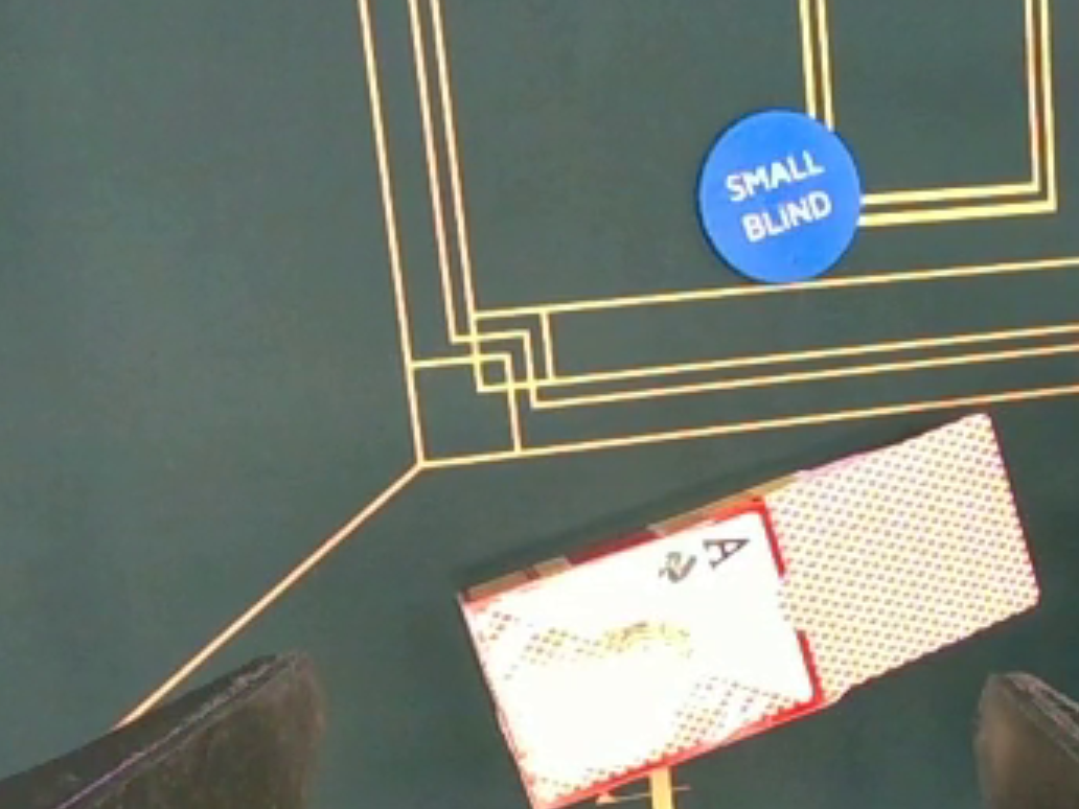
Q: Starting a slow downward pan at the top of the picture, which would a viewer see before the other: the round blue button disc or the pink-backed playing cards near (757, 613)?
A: the round blue button disc
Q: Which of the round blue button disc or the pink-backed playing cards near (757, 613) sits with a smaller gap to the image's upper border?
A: the round blue button disc
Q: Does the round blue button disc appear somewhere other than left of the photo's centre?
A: yes
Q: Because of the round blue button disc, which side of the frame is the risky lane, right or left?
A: right
